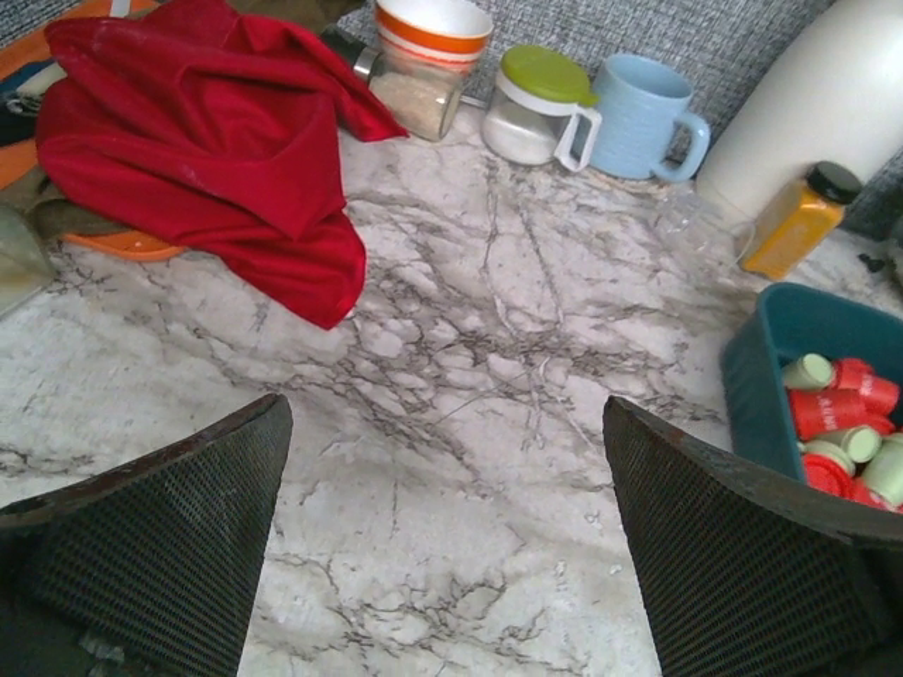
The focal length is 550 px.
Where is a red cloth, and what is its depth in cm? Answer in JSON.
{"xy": [186, 127], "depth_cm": 37.1}
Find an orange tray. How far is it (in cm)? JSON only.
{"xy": [133, 246], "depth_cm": 36.7}
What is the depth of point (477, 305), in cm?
41.6
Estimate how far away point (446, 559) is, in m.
0.30
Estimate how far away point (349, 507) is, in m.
0.30
